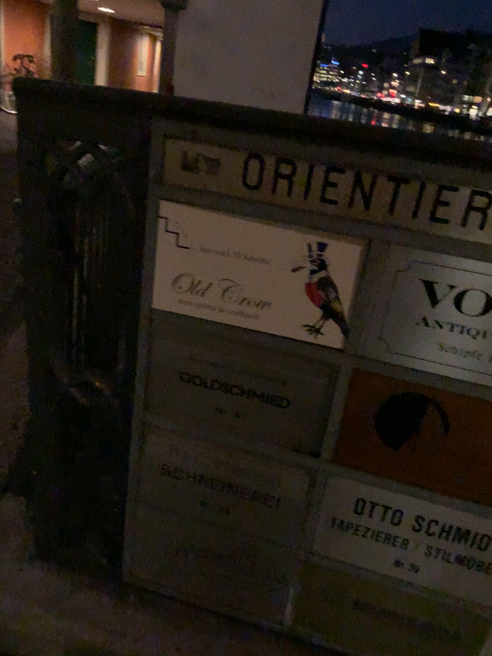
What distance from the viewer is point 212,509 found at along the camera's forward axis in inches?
40.4

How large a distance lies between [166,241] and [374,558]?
2.16 feet

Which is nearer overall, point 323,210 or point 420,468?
point 323,210

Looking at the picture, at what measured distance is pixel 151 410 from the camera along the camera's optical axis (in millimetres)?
997

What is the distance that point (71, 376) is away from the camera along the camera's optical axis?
1.09m

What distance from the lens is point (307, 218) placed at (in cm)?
79

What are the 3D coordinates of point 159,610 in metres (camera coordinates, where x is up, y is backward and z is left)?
(-0.61, -1.15, 0.18)

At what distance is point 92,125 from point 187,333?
0.36m

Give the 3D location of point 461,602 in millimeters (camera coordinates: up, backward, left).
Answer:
(-490, -948, -377)

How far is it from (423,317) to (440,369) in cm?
9

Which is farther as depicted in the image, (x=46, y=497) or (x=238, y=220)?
(x=46, y=497)

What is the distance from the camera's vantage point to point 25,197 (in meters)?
0.93

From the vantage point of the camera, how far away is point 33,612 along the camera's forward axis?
1.14 m

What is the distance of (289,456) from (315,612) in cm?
34

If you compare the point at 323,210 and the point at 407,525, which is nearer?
the point at 323,210

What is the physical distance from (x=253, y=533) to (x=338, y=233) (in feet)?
1.92

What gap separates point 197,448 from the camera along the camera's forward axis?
992 mm

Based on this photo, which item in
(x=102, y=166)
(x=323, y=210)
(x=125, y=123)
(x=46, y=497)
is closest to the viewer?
(x=323, y=210)

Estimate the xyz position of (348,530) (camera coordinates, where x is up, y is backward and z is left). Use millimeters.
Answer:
(-369, -958, -182)

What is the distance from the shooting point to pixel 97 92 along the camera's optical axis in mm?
826

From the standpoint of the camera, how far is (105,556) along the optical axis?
1.45 m

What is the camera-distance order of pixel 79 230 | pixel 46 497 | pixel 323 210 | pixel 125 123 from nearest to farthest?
pixel 323 210 → pixel 125 123 → pixel 46 497 → pixel 79 230

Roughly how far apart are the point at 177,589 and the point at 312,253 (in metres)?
0.77
